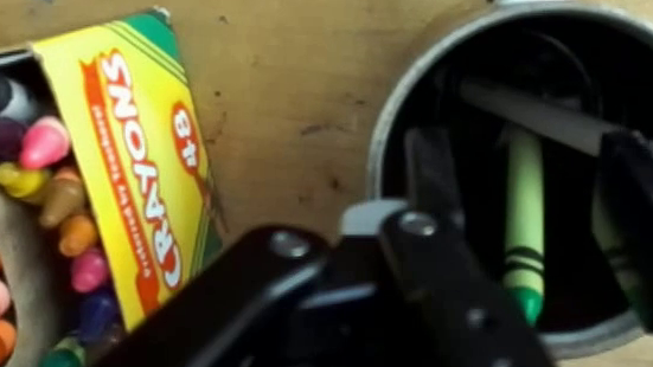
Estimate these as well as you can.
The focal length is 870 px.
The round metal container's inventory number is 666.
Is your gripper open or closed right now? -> Your gripper is open, with its fingers apart.
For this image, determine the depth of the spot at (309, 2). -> 252 millimetres
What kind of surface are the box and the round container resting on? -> They are resting on a wooden surface with some dark marks on it.
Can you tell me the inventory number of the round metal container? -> The round metal container's inventory number is 666.
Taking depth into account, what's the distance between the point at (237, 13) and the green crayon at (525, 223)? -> 111 millimetres
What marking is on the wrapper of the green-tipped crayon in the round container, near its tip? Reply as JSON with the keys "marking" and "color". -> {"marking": "bands", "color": "black"}
